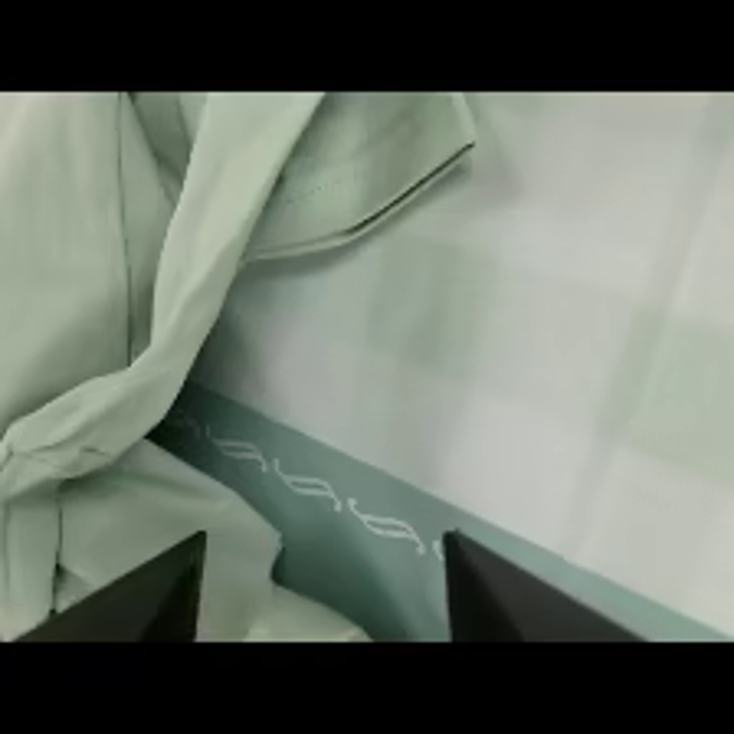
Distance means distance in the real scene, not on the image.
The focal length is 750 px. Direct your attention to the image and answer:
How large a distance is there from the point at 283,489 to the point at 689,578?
0.483ft

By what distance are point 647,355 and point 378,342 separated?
0.09m

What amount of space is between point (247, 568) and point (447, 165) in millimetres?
165

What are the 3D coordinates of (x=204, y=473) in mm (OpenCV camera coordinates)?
(-49, 28, 322)

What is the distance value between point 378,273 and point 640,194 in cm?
8.4

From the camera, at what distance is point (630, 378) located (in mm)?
212

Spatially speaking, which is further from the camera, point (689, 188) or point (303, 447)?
point (303, 447)

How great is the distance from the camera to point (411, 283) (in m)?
0.24

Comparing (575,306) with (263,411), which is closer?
(575,306)

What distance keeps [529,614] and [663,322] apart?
102mm

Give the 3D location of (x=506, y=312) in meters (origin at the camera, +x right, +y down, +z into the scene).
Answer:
(0.057, -0.029, 0.229)

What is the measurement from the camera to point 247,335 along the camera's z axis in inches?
11.51

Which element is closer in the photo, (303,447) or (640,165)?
(640,165)

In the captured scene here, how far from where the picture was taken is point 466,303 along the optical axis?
0.772 feet

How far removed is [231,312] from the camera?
29.4 centimetres

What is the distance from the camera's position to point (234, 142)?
0.805ft

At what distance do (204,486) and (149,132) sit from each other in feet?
0.45

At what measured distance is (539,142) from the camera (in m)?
0.21

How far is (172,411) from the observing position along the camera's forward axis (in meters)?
0.33

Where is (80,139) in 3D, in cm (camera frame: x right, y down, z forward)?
(-8.7, -9.8, 27.4)

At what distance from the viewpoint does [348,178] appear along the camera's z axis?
24.8 centimetres
